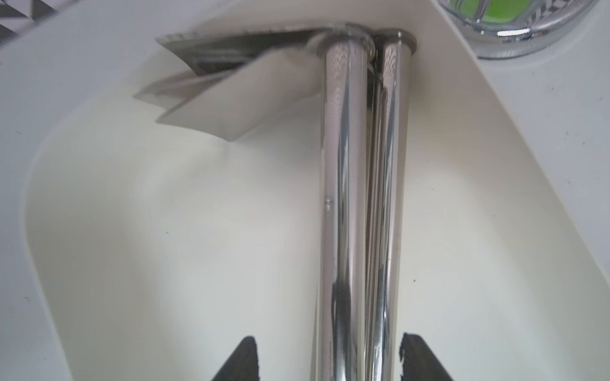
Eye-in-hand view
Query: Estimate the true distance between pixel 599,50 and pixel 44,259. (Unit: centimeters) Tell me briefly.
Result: roughly 38.7cm
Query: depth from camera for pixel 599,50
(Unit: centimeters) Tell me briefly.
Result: About 20.0cm from the camera.
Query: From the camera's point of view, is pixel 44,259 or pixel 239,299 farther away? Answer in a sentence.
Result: Pixel 239,299 lies farther out.
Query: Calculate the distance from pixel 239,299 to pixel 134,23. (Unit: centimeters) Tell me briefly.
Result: 25.8cm
